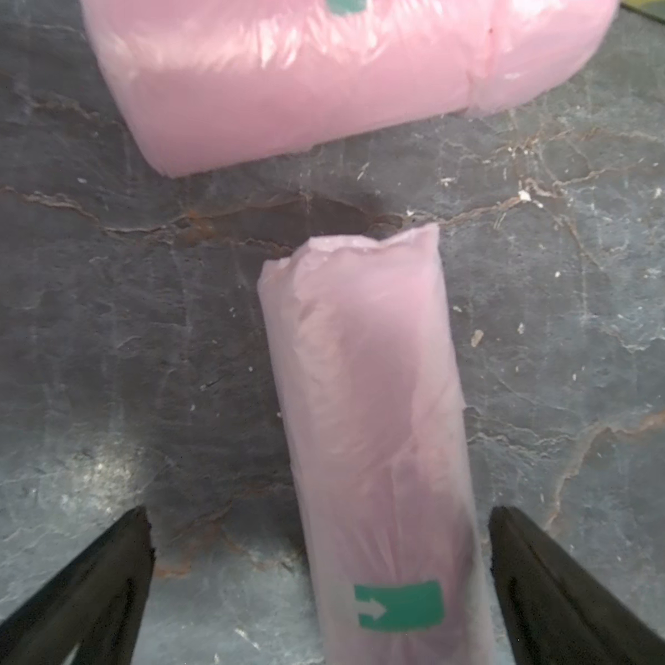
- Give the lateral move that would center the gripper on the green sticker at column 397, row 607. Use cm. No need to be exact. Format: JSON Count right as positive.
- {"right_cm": 2}
